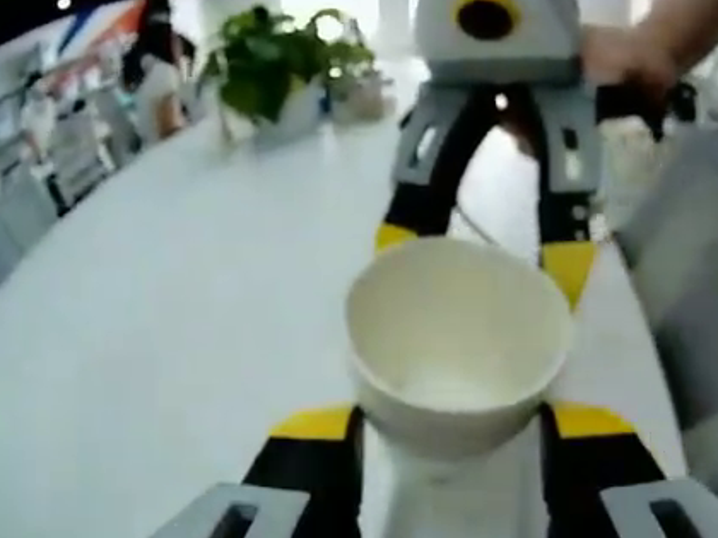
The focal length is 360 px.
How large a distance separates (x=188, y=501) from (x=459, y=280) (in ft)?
0.769

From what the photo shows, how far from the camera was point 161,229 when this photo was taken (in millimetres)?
524

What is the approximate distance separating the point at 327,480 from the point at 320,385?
189 mm

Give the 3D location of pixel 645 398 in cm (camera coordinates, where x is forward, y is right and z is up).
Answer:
(18.3, 19.1, -9.6)

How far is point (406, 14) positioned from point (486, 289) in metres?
5.511

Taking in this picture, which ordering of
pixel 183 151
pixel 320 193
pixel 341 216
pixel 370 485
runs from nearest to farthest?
pixel 370 485 → pixel 341 216 → pixel 320 193 → pixel 183 151

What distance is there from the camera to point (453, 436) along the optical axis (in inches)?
3.66

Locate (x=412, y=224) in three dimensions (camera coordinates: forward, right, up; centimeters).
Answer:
(17.1, 2.6, 2.1)

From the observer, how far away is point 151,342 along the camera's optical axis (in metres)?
0.325

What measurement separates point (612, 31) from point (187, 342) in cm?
42.5

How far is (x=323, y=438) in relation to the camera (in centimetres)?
9.3

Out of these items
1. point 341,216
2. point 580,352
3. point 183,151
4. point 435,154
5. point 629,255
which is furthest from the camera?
point 183,151

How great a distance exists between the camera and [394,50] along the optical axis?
15.156 feet

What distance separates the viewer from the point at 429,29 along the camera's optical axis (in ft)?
0.446

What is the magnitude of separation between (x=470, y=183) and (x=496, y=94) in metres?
0.308

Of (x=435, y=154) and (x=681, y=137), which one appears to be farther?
(x=681, y=137)

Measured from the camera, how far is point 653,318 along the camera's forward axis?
0.253m

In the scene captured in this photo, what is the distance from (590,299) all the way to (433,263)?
0.216 m

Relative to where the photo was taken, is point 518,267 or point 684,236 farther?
point 684,236

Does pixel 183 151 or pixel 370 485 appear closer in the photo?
pixel 370 485

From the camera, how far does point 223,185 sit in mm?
609

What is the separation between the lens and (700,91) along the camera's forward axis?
4.184ft

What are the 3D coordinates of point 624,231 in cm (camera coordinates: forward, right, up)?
(31.5, 28.3, 3.9)
